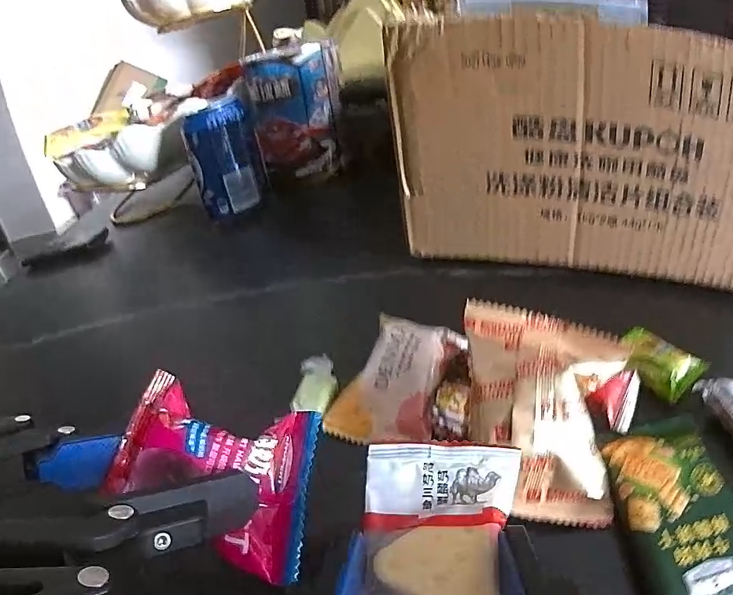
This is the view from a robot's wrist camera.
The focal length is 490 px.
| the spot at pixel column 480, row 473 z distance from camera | 12.0 cm |
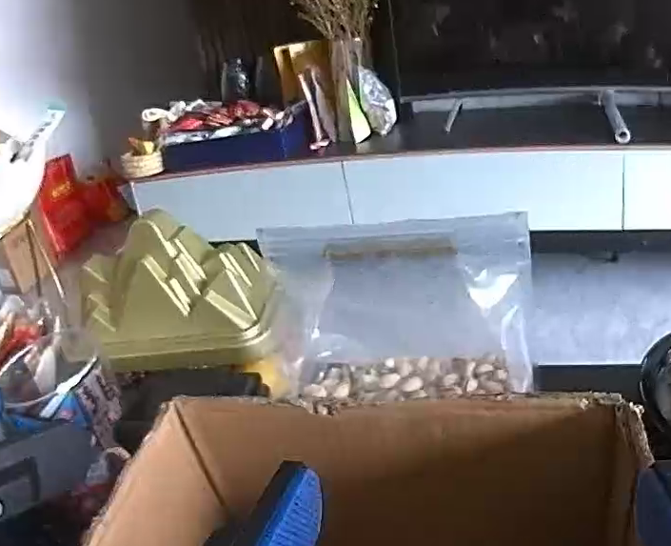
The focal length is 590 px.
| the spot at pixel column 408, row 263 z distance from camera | 41.6 cm |
